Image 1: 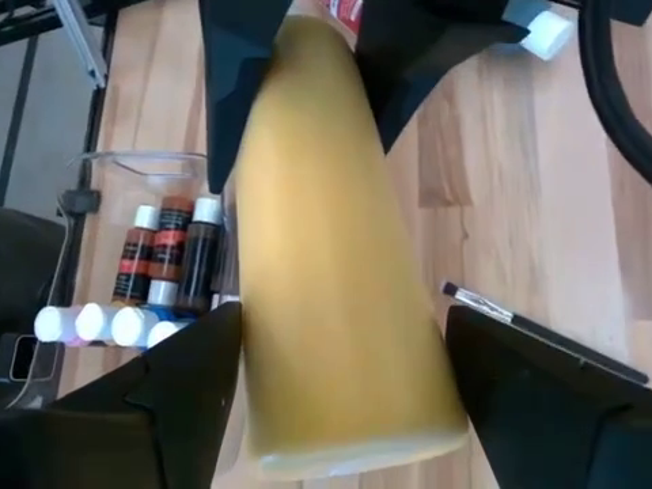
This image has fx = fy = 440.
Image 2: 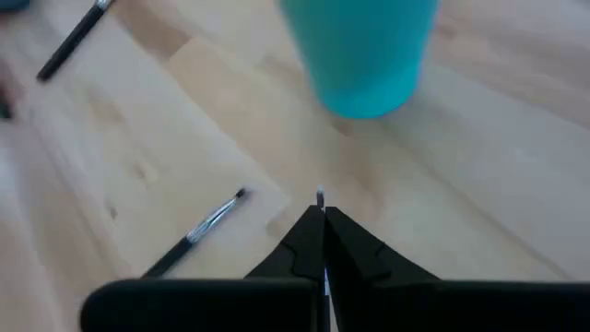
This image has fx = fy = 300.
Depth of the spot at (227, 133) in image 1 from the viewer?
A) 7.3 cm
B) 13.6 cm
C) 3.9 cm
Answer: B)
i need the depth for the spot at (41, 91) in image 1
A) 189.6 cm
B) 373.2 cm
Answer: A)
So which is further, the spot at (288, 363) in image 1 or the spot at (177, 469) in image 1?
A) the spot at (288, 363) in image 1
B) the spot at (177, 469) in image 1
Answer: A)
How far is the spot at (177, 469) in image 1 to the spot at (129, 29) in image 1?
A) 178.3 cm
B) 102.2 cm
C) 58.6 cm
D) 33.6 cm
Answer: C)
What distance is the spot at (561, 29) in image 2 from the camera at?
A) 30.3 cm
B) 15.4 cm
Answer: B)
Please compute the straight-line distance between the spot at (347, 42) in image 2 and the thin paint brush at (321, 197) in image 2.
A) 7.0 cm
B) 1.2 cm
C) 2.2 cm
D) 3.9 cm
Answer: A)
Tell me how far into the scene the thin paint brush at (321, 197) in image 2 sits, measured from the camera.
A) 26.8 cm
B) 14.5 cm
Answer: B)
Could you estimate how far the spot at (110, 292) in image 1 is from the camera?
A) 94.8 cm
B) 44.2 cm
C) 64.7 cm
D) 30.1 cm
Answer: B)
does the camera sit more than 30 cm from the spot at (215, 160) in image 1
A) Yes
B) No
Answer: B)
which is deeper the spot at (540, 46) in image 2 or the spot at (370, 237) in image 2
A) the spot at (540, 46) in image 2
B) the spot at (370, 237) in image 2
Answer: A)
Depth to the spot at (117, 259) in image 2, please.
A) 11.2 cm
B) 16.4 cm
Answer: B)
